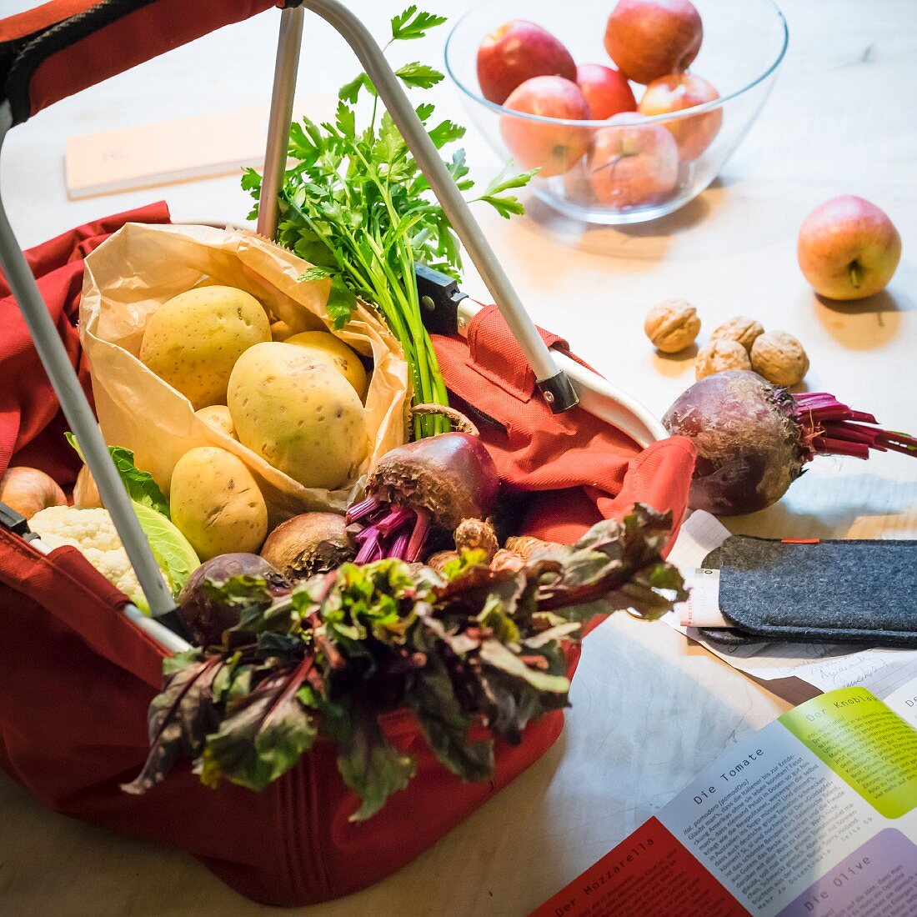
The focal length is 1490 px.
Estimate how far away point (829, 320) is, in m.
1.163
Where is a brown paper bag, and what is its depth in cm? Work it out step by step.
Location: (167, 410)
Opposite edges: (82, 286), (404, 438)
Apparent span = sqrt((404 - 82)^2 + (438 - 286)^2) = 356 px
True span: about 23.3 cm
Distance = focal length * true span / apparent span = 1490 * 23.3 / 356 = 97.5 cm
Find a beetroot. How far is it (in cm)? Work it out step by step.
Location: (423, 495)
Opposite edges: (356, 539), (486, 451)
Apparent span = sqrt((486 - 356)^2 + (539 - 451)^2) = 157 px
True span: about 9.1 cm
Distance = focal length * true span / apparent span = 1490 * 9.1 / 157 = 86.4 cm
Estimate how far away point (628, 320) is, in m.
1.193
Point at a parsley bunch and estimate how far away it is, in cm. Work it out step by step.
Location: (378, 211)
Opposite edges: (393, 20), (414, 434)
Apparent span = sqrt((414 - 393)^2 + (434 - 20)^2) = 415 px
True span: about 27.6 cm
Distance = focal length * true span / apparent span = 1490 * 27.6 / 415 = 99.1 cm
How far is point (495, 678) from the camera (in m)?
0.673
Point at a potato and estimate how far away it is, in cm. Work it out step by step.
Location: (298, 414)
Opposite edges: (241, 356), (353, 473)
Apparent span = sqrt((353 - 241)^2 + (473 - 356)^2) = 162 px
True span: about 9.9 cm
Distance = focal length * true span / apparent span = 1490 * 9.9 / 162 = 91.1 cm
